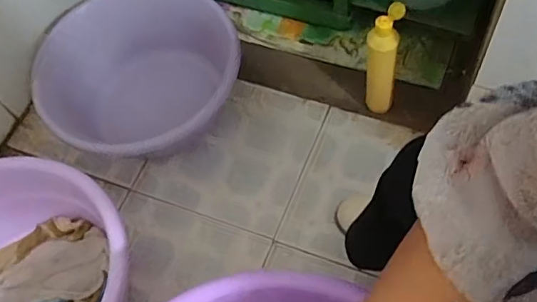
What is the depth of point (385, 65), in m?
0.89
